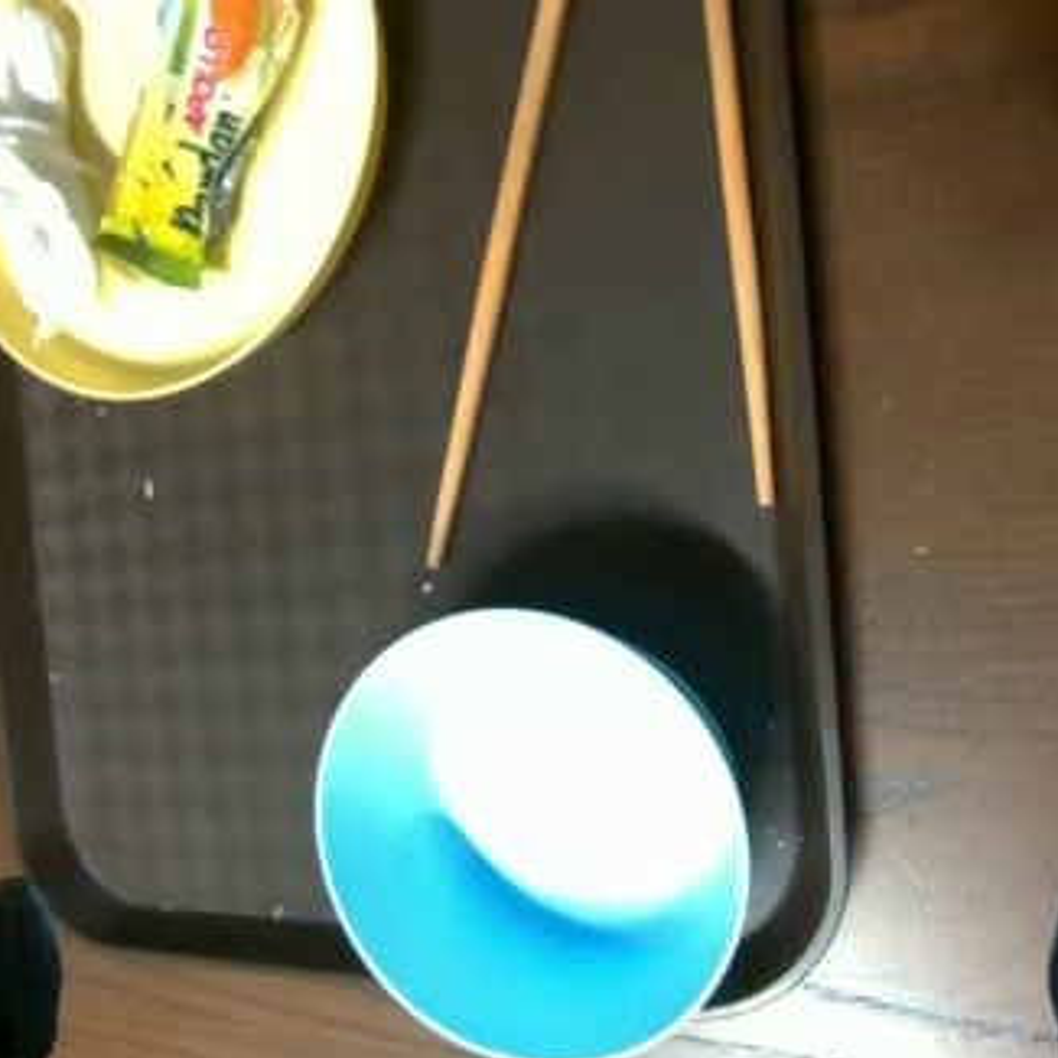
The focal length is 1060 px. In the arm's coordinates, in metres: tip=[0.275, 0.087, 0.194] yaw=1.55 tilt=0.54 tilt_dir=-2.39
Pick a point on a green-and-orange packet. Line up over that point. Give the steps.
Green-and-orange packet: pixel (170, 196)
Spot straight below the gripper: (828, 685)
Offset right in the image ≈ -0.208 m
Offset up in the image ≈ 0.147 m
Image right, in the arm's axes = (cos(yaw), sin(yaw)) = (cos(1.55), sin(1.55)) = (0.021, 1.000)
Image up, in the arm's axes = (-sin(yaw), cos(yaw)) = (-1.000, 0.021)
Move = offset right × image right + offset up × image up = -0.208 × (0.021, 1.000) + 0.147 × (-1.000, 0.021) = (-0.151, -0.205) m
Target = tip + move = (0.275, 0.087) + (-0.151, -0.205) = (0.124, -0.118) m
Distance to move = √((-0.151)² + (-0.205)²) = 0.255 m
Lined up before the move (within 0.02 m)? 0.255 ≥ 0.02, so no
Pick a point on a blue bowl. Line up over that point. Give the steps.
Blue bowl: pixel (532, 825)
Spot straight below the gripper: (828, 685)
Offset right in the image ≈ -0.085 m
Offset up in the image ≈ -0.048 m
Image right, in the arm's axes = (cos(yaw), sin(yaw)) = (cos(1.55), sin(1.55)) = (0.021, 1.000)
Image up, in the arm's axes = (-sin(yaw), cos(yaw)) = (-1.000, 0.021)
Move = offset right × image right + offset up × image up = -0.085 × (0.021, 1.000) + (-0.048) × (-1.000, 0.021) = (0.046, -0.086) m
Target = tip + move = (0.275, 0.087) + (0.046, -0.086) = (0.321, 0.001) m
Distance to move = √(0.046² + (-0.086)²) = 0.098 m
Lined up before the move (within 0.02 m)? 0.098 ≥ 0.02, so no
